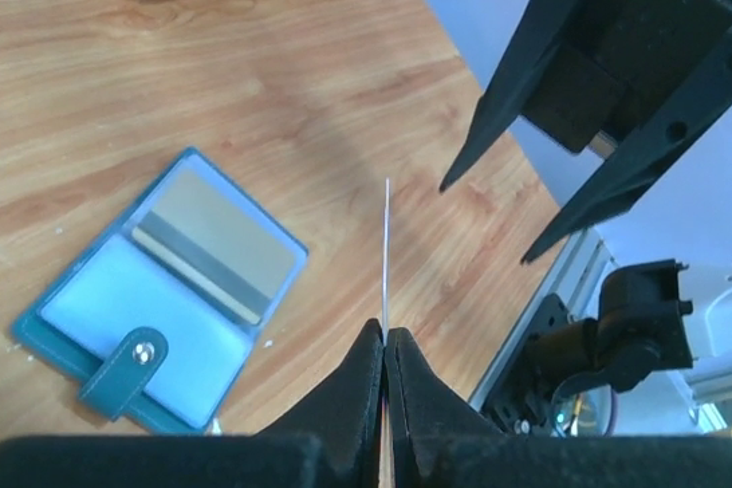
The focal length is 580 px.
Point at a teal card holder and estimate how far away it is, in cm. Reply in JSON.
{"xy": [142, 323], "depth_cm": 29.5}
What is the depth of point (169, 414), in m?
0.29
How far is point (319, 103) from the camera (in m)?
0.48
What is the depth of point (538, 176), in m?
0.73
